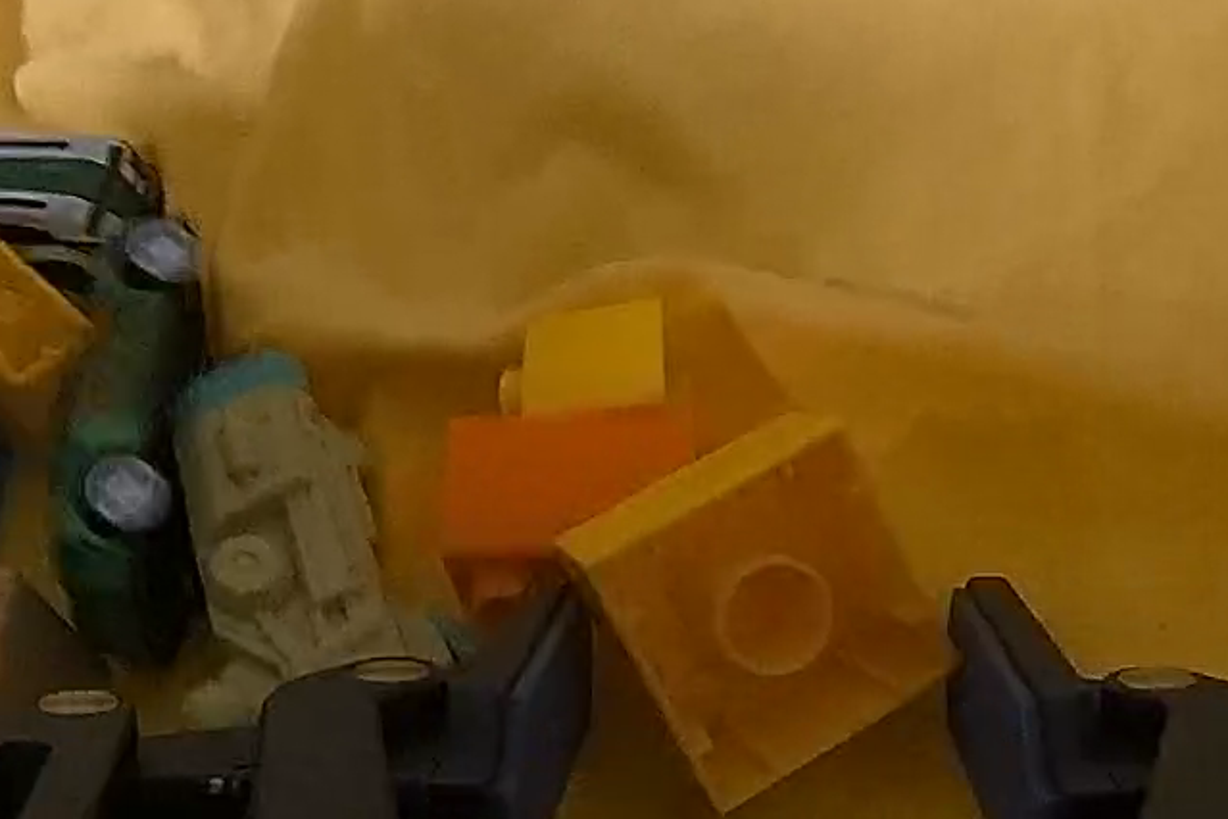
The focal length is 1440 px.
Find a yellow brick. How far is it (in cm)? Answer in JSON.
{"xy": [748, 581], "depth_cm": 12.9}
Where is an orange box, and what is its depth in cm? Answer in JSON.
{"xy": [523, 477], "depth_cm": 16.9}
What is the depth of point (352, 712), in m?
0.088
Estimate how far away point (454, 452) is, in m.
0.172
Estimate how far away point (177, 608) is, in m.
0.166
